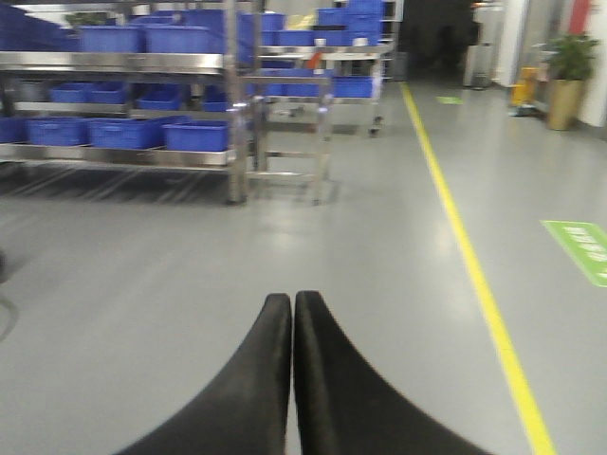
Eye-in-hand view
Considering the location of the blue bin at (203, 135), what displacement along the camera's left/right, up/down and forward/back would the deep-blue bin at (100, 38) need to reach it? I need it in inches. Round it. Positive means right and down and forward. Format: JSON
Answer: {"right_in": 22, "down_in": 21, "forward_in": 3}
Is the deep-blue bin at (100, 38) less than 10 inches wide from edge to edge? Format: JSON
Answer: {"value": true}
